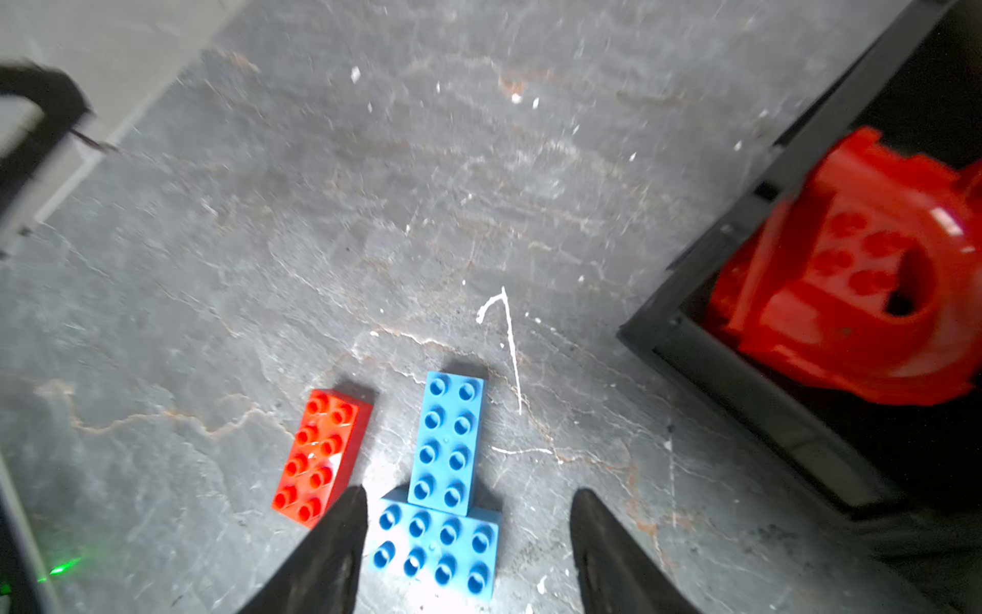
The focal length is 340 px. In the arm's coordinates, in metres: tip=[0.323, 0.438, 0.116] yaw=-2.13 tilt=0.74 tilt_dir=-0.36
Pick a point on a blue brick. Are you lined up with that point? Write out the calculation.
Blue brick: at (445, 459)
Going straight down, the gripper lands at: (500, 452)
Offset right in the image: about -0.026 m
Offset up in the image: about -0.001 m
Image right, in the arm's axes = (cos(yaw), sin(yaw)) = (cos(-2.13), sin(-2.13)) = (-0.531, -0.848)
Image up, in the arm's axes = (-sin(yaw), cos(yaw)) = (0.848, -0.531)
Move = offset right * image right + offset up * image up = -0.026 * (-0.531, -0.848) + (-0.001) * (0.848, -0.531) = (0.013, 0.023) m
Goal = tip + move = (0.323, 0.438) + (0.013, 0.023) = (0.336, 0.461) m
Distance to move = sqrt(0.013^2 + 0.023^2) = 0.026 m
Lined up (within 0.02 m)? 0.026 >= 0.02, so no
